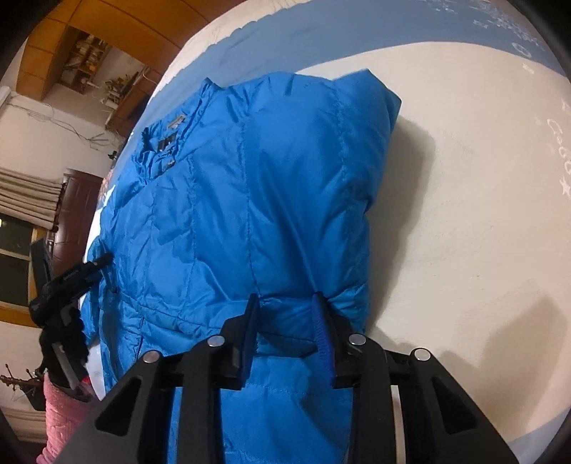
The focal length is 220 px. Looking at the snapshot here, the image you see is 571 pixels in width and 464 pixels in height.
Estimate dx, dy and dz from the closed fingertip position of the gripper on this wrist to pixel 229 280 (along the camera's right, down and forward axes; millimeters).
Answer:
(-37, -13, 6)

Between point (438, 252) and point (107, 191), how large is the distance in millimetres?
685

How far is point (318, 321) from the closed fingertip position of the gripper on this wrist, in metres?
0.037

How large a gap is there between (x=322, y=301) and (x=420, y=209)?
0.075 metres

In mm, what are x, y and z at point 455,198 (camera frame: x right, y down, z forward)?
(96, -25, 95)

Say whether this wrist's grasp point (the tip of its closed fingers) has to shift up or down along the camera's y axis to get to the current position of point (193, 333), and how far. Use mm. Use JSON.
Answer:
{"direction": "down", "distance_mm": 29}

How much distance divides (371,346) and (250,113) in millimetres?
187

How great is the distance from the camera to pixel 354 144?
9.1 centimetres

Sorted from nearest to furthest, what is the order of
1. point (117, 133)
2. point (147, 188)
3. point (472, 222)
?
point (472, 222)
point (147, 188)
point (117, 133)

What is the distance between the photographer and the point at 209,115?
199 millimetres

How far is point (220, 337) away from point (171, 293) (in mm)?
104

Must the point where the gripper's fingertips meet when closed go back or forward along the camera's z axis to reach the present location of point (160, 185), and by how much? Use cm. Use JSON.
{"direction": "forward", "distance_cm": 6.1}

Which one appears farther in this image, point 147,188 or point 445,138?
point 147,188

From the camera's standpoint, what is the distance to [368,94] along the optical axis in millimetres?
89

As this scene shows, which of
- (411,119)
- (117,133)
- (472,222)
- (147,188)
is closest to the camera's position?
(472,222)

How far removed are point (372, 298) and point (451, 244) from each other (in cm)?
5.4

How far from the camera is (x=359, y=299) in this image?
0.329 ft

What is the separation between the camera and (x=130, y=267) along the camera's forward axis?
19.0cm

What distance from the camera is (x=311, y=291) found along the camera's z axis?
114mm

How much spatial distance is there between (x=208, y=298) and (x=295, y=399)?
8.8 centimetres

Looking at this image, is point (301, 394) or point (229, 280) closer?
point (301, 394)

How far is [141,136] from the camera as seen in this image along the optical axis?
0.278m

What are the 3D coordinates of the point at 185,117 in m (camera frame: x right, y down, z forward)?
(-0.133, -0.168, 0.235)

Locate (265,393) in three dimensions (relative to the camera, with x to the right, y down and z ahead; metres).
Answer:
(-0.013, 0.093, 0.112)

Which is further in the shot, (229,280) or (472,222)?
(229,280)

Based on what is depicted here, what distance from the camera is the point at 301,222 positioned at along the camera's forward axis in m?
0.105

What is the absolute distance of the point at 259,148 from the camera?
107 mm
